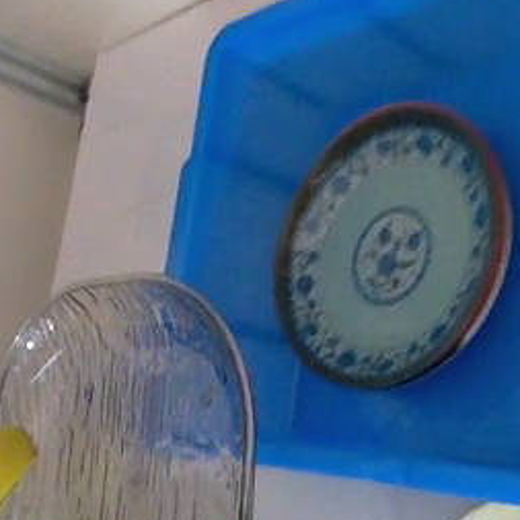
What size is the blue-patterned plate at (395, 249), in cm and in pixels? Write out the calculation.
True span ≈ 14.6 cm
Edges: (331, 376), (460, 119)
Span in pixels = sqrt((460 - 331)^2 + (376 - 119)^2) = 288 px
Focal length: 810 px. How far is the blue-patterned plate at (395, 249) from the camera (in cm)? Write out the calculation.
Depth = focal length * true span / span in pixels = 810 * 14.6 / 288 = 41.1 cm
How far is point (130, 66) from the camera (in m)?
0.748
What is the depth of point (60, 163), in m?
0.858
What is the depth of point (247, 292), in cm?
46.7
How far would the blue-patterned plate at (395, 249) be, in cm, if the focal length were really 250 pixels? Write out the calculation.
Depth = focal length * true span / span in pixels = 250 * 14.6 / 288 = 12.7 cm
